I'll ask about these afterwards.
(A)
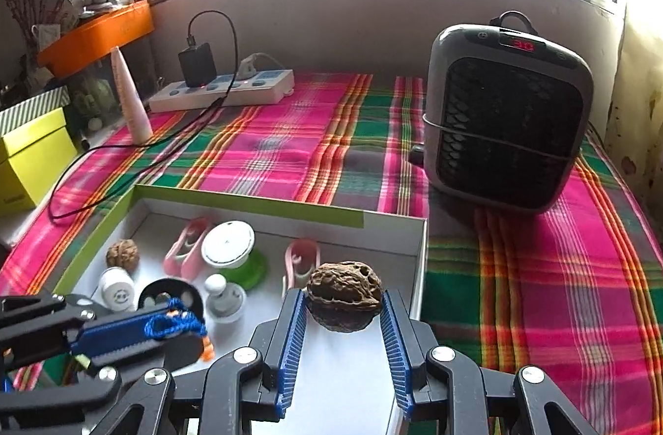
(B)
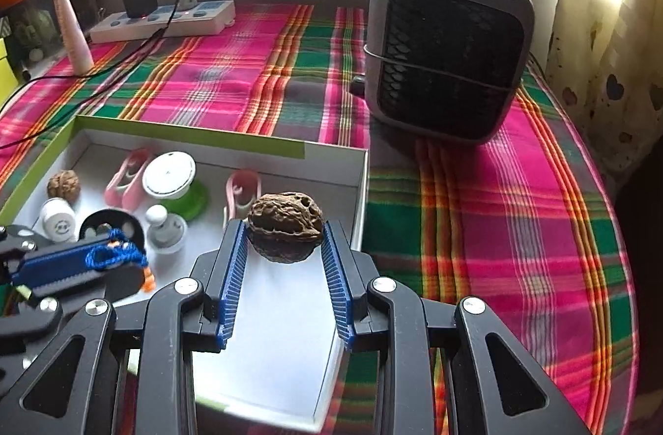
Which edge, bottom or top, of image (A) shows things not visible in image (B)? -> top
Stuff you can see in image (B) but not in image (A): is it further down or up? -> down
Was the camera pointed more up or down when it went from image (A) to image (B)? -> down
